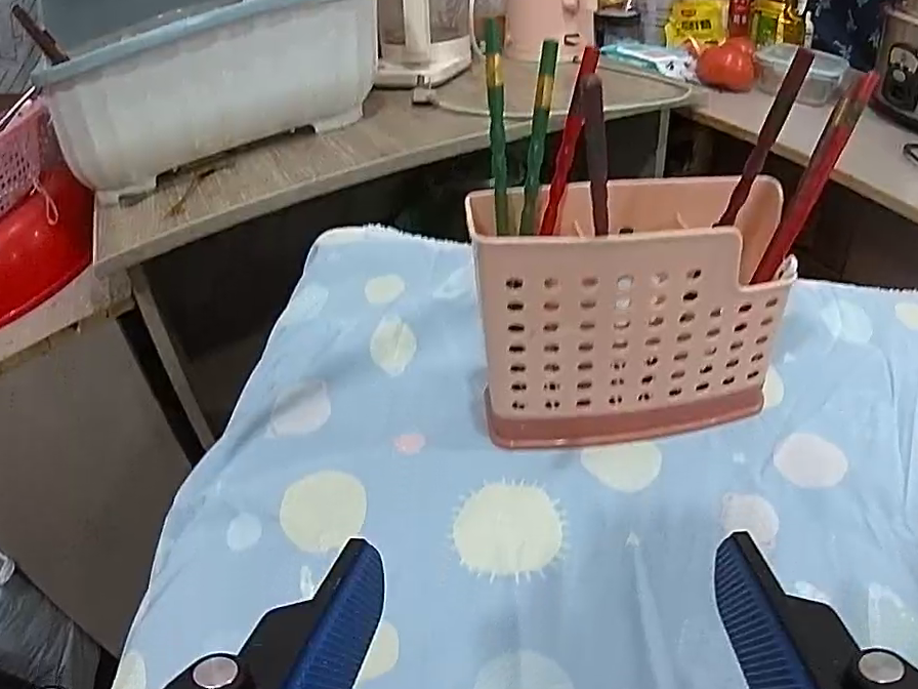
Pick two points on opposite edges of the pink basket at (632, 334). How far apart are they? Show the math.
True size ≈ 15.7 cm
Edge pixels: (624, 181), (644, 436)
Size in the image = √((644 − 624)² + (436 − 181)²) = 256 px
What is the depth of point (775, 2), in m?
0.99
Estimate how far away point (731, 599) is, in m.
0.11
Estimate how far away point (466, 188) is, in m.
0.87
